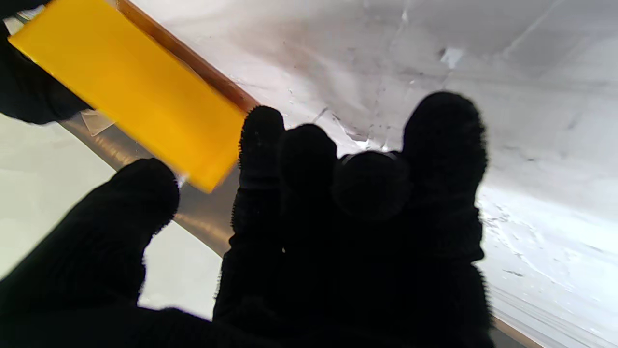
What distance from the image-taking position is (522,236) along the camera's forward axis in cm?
14.5

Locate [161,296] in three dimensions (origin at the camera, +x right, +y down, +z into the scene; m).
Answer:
(-0.263, 0.215, 0.477)

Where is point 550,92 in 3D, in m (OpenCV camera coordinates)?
(0.066, -0.023, 0.070)

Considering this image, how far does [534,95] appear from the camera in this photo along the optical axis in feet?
0.24

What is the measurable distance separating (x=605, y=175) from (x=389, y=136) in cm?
7.9

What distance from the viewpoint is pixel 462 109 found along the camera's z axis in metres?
0.06

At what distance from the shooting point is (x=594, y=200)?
9.3 centimetres

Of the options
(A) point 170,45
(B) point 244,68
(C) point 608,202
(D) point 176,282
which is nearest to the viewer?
(C) point 608,202

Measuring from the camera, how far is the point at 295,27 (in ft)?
0.35

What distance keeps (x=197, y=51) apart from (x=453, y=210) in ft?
0.66

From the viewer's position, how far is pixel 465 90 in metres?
0.09

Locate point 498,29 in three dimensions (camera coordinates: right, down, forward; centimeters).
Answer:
(4.8, -3.7, 6.5)

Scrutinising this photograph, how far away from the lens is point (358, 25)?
0.09 metres

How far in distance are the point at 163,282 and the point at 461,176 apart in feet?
1.81

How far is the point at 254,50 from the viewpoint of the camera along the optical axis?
143 millimetres

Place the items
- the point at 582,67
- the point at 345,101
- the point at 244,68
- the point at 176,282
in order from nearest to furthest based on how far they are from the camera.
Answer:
the point at 582,67, the point at 345,101, the point at 244,68, the point at 176,282

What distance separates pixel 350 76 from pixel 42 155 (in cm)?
77.3

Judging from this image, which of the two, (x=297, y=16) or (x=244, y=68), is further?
(x=244, y=68)

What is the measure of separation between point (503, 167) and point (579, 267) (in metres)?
0.09

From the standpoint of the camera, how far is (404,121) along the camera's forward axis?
119 mm

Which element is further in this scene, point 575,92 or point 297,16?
point 297,16

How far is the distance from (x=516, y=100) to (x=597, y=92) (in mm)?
17
